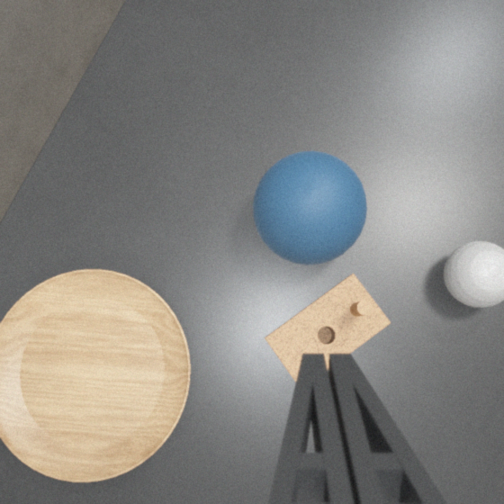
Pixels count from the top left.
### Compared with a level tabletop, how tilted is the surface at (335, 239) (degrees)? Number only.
51

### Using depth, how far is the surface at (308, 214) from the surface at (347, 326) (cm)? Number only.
7.9

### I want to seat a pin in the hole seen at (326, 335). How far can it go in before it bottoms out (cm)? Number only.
1.8

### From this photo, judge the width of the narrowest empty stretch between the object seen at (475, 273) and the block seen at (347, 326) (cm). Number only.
4.5

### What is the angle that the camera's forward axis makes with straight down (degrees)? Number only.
9

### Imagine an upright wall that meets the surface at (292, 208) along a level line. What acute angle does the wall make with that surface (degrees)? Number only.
67

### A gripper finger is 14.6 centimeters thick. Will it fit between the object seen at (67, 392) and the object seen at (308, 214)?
no

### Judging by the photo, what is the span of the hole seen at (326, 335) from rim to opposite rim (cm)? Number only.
1.1

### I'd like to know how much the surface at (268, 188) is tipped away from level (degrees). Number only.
50

